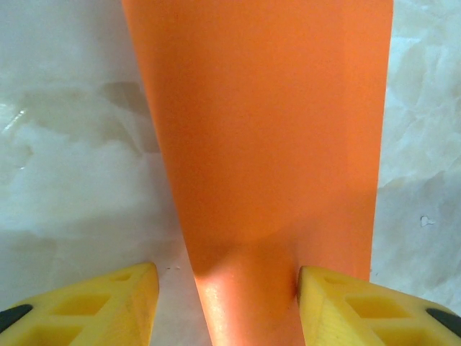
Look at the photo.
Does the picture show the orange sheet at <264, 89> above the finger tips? yes
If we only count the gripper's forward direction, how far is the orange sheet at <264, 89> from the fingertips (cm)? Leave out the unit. 2.2
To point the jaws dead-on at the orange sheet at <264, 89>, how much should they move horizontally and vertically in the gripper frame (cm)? 1.1 to the right; 5.7 up
